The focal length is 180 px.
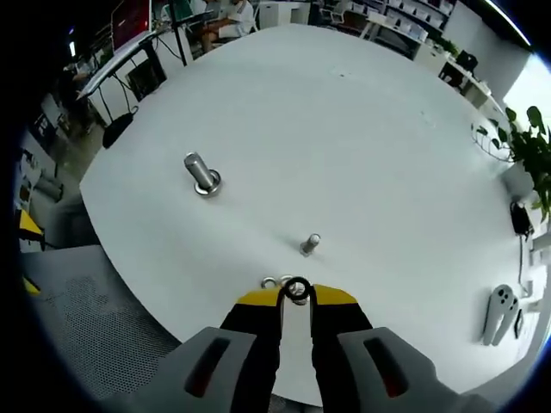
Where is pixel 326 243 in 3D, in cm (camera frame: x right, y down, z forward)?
(4.3, 4.3, 20.5)

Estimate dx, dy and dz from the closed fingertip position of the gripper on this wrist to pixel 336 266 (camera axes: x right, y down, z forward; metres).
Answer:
(0.041, 0.013, 0.068)

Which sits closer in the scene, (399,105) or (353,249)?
(353,249)

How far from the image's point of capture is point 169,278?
180mm

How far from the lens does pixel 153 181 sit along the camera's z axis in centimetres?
22.9

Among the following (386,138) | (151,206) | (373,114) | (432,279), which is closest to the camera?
(432,279)

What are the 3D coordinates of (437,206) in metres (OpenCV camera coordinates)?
(0.246, -0.001, 0.229)

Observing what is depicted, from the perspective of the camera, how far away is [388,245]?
0.205 m

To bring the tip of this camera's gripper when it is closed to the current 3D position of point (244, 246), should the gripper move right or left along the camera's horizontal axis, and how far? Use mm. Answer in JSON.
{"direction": "left", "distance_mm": 64}

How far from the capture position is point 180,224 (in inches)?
8.13

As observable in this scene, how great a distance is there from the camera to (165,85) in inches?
13.63

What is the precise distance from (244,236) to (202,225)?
0.056 meters

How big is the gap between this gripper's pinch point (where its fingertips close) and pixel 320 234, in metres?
0.088

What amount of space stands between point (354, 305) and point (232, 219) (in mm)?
172

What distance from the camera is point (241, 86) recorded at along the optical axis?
12.49 inches

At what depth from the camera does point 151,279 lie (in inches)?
6.94

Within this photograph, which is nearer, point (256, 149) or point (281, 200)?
point (281, 200)

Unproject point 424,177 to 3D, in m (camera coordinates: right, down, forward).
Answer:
(0.230, -0.049, 0.248)

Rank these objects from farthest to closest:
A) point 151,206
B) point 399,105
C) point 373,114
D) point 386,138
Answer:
1. point 399,105
2. point 373,114
3. point 386,138
4. point 151,206

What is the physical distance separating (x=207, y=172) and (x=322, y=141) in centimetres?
17.1

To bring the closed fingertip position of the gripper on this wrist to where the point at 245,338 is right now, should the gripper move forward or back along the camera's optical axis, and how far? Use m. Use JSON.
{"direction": "back", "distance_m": 0.075}

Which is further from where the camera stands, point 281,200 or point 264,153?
point 264,153

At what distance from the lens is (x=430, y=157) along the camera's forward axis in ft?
0.875

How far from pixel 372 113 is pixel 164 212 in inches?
15.64

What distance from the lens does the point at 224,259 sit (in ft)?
0.637

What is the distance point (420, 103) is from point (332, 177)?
403 millimetres

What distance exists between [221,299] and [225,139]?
22.6 centimetres
